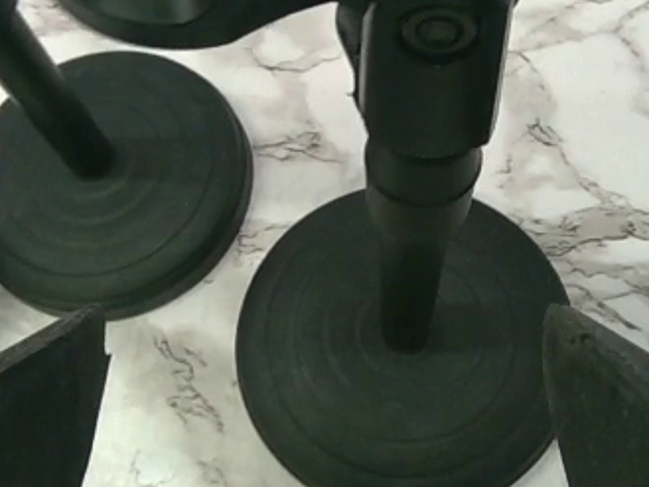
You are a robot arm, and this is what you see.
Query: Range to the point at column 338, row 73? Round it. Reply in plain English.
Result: The distance from the camera to the point at column 338, row 73 is 12 in.
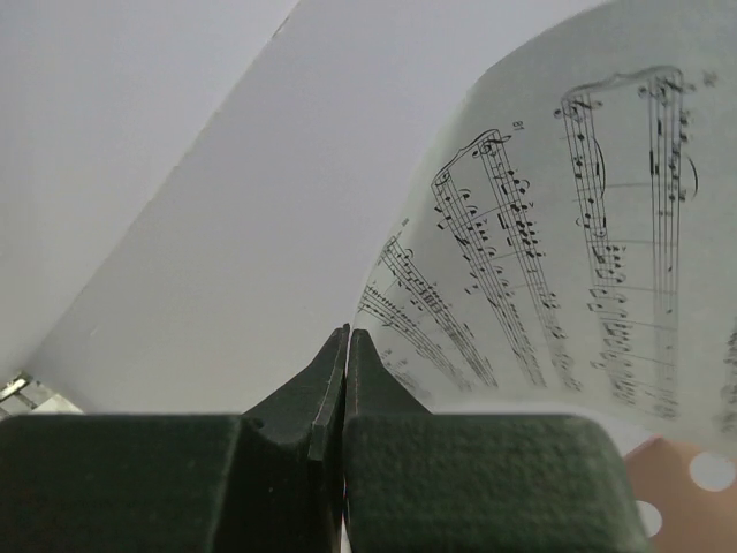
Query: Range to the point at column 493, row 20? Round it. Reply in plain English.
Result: The distance from the camera to the point at column 493, row 20 is 17 in.
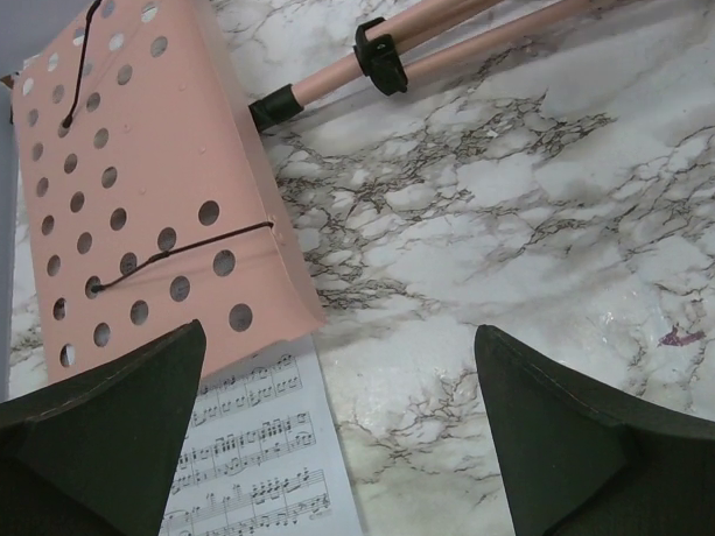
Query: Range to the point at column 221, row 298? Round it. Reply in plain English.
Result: The distance from the camera to the point at column 221, row 298 is 12 in.
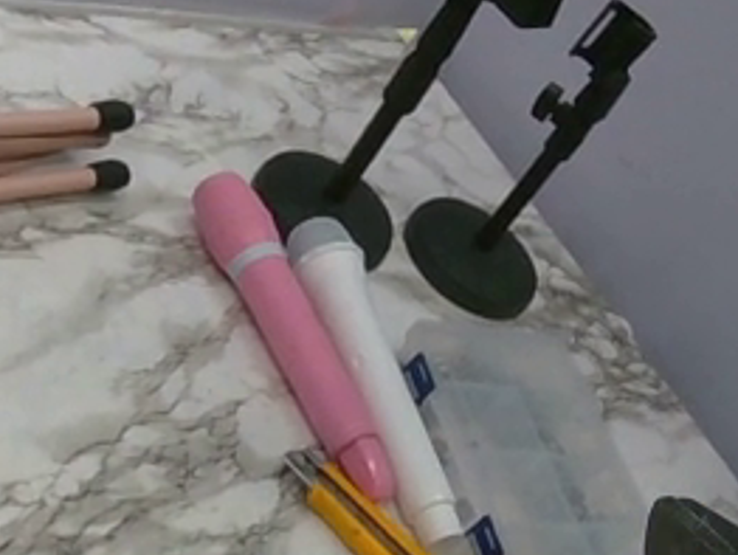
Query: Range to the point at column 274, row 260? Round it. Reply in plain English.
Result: The distance from the camera to the point at column 274, row 260 is 27 in.
